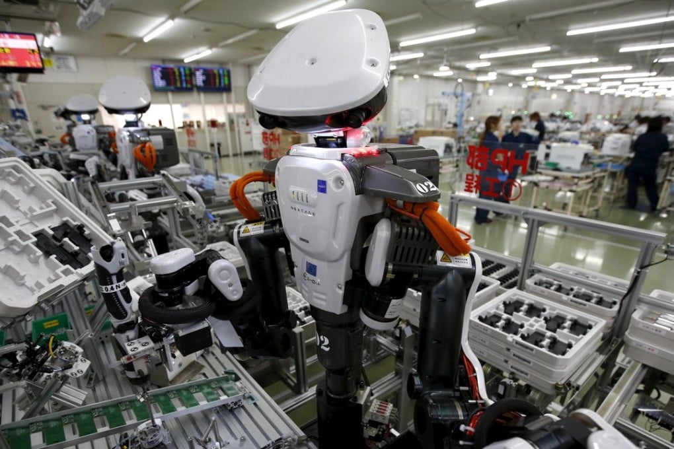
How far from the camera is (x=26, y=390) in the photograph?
1.49m

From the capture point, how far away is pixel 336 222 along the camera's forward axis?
3.82ft

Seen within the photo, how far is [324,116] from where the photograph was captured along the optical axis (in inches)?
45.4

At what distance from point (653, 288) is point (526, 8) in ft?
19.5

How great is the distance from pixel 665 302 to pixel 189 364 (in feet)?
9.23

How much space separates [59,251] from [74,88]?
44.0ft

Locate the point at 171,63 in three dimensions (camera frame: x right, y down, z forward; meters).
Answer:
(-6.52, -6.36, 13.52)

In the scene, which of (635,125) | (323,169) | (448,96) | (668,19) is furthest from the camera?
(448,96)

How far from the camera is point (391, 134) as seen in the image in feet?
47.0

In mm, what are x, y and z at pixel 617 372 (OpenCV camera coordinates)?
(2101, 1111, 2572)

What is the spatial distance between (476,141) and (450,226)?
665cm

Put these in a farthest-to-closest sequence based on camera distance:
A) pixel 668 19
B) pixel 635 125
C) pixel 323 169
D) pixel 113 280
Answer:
1. pixel 635 125
2. pixel 668 19
3. pixel 113 280
4. pixel 323 169

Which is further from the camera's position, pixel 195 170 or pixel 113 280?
pixel 195 170

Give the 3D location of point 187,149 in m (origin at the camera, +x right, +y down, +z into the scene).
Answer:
(-3.16, -1.58, 7.25)

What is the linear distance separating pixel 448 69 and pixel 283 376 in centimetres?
1306

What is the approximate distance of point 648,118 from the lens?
5.48m

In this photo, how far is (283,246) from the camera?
1.58 m

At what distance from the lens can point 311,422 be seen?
2.01 m

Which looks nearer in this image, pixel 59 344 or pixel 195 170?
pixel 59 344

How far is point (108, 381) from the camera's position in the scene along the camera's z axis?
1.84 m

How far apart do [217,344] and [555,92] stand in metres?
21.8

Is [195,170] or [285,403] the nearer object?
[285,403]

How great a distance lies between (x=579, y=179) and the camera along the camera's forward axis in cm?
646
